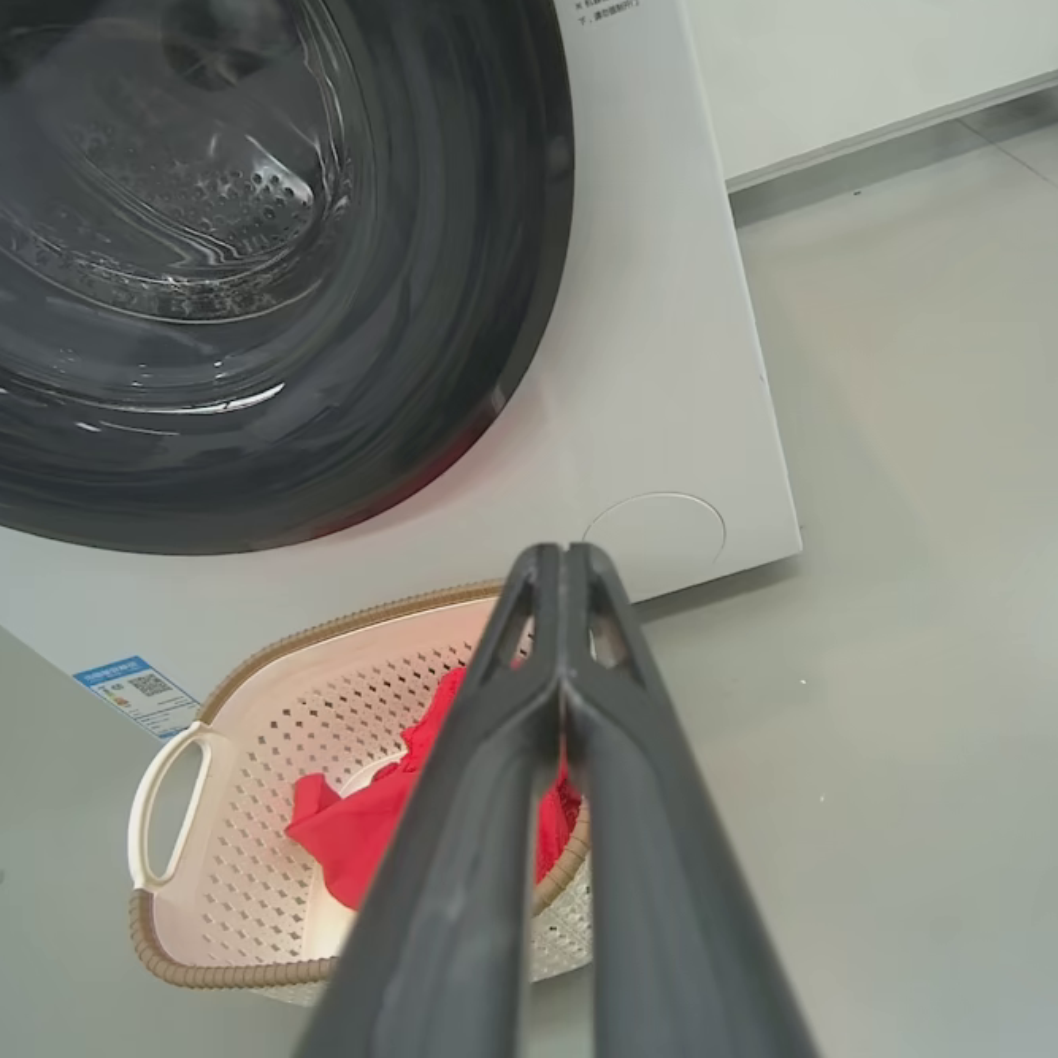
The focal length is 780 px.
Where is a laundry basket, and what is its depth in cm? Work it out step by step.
Location: (237, 920)
Endpoints: (187, 985), (352, 616)
Size in the image = √((352 - 187)² + (985 - 616)²) = 404 px
Actual size ≈ 23.8 cm
Distance from the camera = focal length · actual size / size in the image = 780 · 23.8 / 404 = 46.0 cm
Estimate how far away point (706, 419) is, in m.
0.537
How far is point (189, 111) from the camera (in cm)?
41.6
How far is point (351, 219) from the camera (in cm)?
43.4
